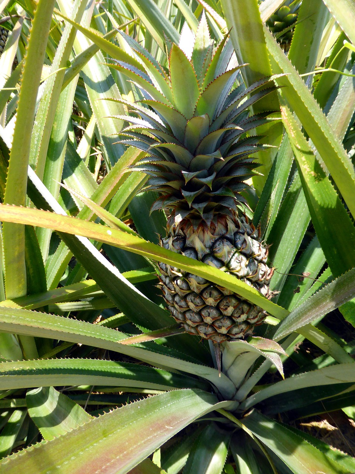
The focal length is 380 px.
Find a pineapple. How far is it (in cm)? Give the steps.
Location: (201, 179)
Opposite edges: (182, 41), (225, 340)
Span in the image = √((225 - 182)² + (340 - 41)²) = 302 px
Actual span ≈ 34.0 cm
Distance = focal length × actual span / span in the image = 380 × 34.0 / 302 = 42.8 cm
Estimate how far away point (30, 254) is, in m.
0.513
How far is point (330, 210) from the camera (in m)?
0.441
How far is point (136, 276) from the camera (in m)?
0.571
